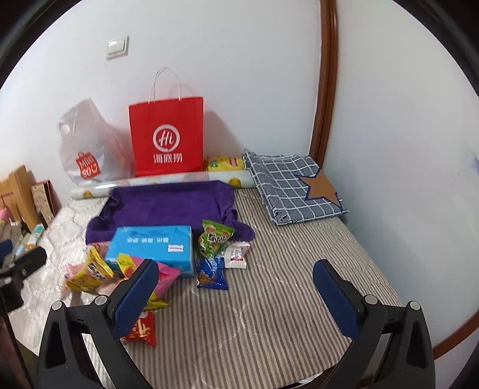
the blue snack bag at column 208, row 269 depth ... 12 inches.
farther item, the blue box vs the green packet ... The green packet.
